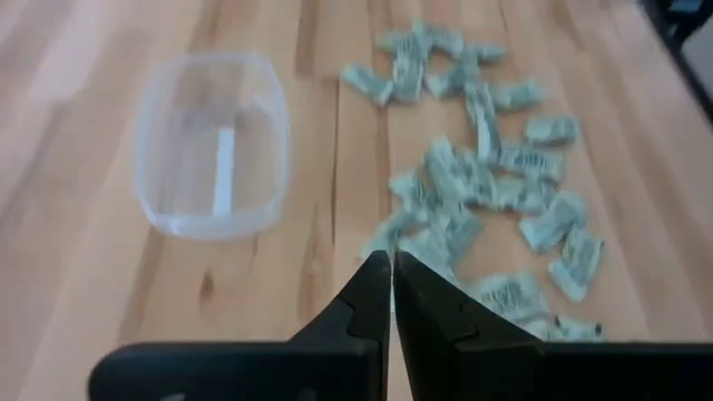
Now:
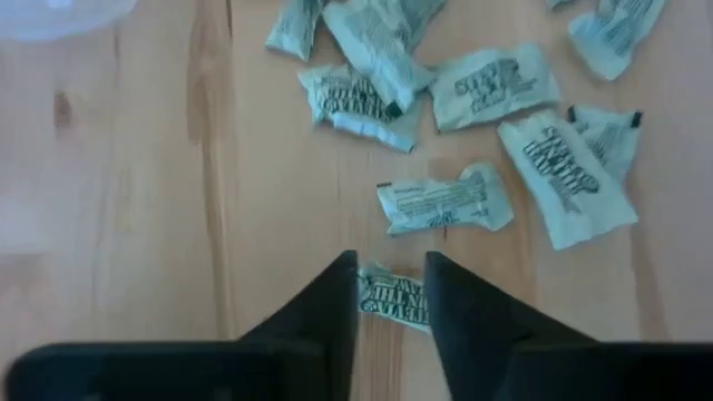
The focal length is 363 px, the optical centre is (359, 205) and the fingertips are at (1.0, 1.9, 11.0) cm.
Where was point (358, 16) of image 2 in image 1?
[422, 249]
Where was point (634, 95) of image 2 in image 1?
[593, 311]
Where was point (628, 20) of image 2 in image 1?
[581, 266]
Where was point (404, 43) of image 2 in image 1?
[451, 267]
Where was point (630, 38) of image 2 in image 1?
[583, 276]
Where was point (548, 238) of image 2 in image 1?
out of view
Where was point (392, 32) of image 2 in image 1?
[445, 263]
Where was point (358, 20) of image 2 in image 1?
[423, 251]
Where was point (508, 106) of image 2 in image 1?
[517, 314]
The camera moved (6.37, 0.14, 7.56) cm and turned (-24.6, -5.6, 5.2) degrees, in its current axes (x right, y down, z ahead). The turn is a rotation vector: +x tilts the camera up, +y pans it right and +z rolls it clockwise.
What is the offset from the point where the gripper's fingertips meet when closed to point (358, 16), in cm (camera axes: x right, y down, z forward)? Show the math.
In image 1: (422, 249)
Lens distortion: small
With the camera's turn undone = (422, 249) rotated by (24.6, 5.6, -5.2) degrees = (460, 80)
Disparity in x = 460 - 358 = 102 px
Pixels from centre = 460 - 359 = 101 px
Depth = (focal length * move right - pixels from centre * move ahead) / disparity = (363 * 6.37 - 101 * 7.56) / 102 = (2312.31 - 763.56) / 102 = 1548.75 / 102 = 15.2 cm
Right of the camera = (x - centre x) * depth / focal length = (358 - 359) * 15.2 / 363 = 0.0 cm
Down from the camera = (y - centre y) * depth / focal length = (16 - 205) * 15.2 / 363 = -7.9 cm
From the fingertips = (right, down, depth) - fingertips = (0.0, -7.9, 15.2) - (1.0, 1.9, 11.0) = (-1.0, -9.8, 4.2) cm
Between the fingers? no
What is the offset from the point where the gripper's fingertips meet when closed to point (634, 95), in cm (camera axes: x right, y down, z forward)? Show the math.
In image 1: (593, 311)
Lens distortion: small, but the shift is too small to rely on once the turn is undone
Depth by eye ≈ 16.1 cm
Right of the camera ≈ 12.4 cm
Down from the camera ≈ -5.0 cm
From the fingertips = (right, down, depth) - fingertips = (12.4, -5.0, 16.1) - (1.0, 1.9, 11.0) = (11.4, -6.9, 5.1) cm
Between the fingers? no
